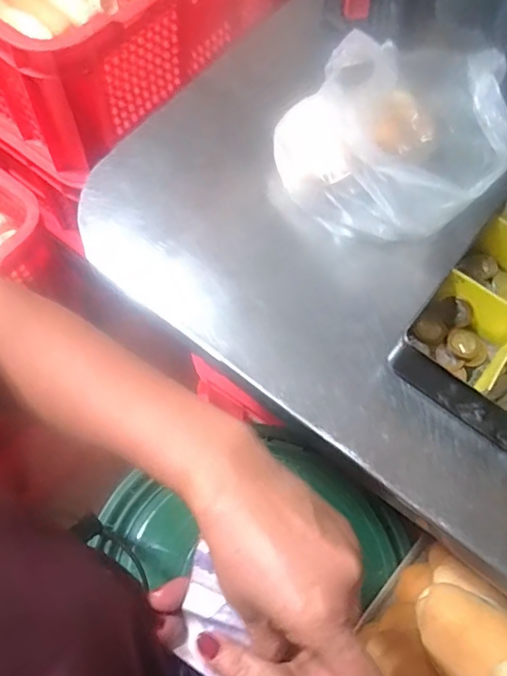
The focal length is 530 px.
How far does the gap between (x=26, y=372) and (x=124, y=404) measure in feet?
0.19

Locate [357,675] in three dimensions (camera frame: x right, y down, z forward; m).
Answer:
(0.046, 0.152, 0.224)

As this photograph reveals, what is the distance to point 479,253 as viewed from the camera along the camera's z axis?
0.49 m

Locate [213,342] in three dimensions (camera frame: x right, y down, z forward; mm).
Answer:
(-37, 5, 483)

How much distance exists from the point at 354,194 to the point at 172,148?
0.20 metres

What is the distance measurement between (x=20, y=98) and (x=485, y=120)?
506 millimetres

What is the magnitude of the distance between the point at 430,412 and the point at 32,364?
12.64 inches

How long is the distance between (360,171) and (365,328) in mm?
136

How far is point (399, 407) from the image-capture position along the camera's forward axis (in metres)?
0.45

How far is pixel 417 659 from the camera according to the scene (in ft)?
1.56

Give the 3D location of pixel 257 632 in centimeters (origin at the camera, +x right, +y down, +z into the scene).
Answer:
(0.2, 15.5, 26.2)

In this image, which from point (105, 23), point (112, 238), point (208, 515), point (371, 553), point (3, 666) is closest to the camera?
point (3, 666)

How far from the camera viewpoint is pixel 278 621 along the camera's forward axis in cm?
23.4

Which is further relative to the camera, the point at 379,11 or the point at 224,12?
the point at 224,12

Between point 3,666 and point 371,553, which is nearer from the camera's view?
point 3,666

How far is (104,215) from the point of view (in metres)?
0.52

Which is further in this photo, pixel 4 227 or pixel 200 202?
pixel 4 227

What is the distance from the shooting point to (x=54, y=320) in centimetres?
30.0

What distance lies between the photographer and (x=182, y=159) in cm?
56.0

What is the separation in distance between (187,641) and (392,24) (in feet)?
1.98

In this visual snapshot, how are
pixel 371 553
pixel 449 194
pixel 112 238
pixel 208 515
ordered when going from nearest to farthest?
1. pixel 208 515
2. pixel 449 194
3. pixel 112 238
4. pixel 371 553

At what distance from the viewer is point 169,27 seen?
64.7 cm

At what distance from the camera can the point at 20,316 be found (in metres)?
0.29
